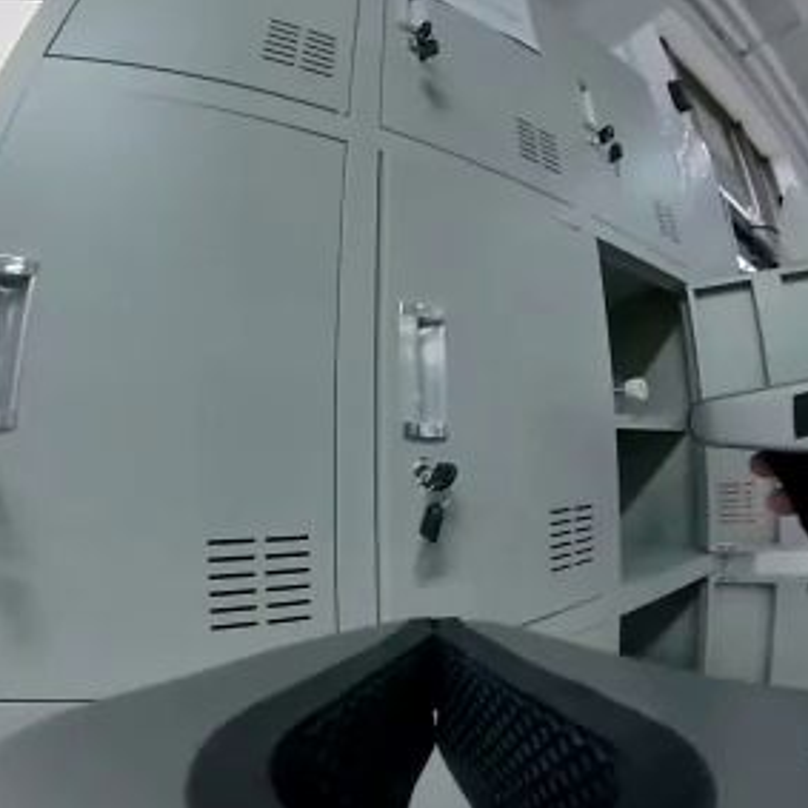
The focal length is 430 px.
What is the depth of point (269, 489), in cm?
27.1
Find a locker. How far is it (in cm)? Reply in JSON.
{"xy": [492, 286], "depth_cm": 38.9}
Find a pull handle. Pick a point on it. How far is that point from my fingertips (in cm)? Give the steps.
Where the fingertips would meet: at (458, 608), depth: about 11.0 cm
Pull handle: at (421, 321), depth: about 34.5 cm
Ahead = object depth - fingertip depth = 34.5 - 11.0 = 23.5 cm
Right of the fingertips: about -1.4 cm
Down from the fingertips: about -12.6 cm
Distance = sqrt(ahead^2 + right^2 + down^2) = sqrt(23.5^2 + (-1.4)^2 + (-12.6)^2) = 26.7 cm
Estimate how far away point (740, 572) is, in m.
0.553
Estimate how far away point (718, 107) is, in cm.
387.8
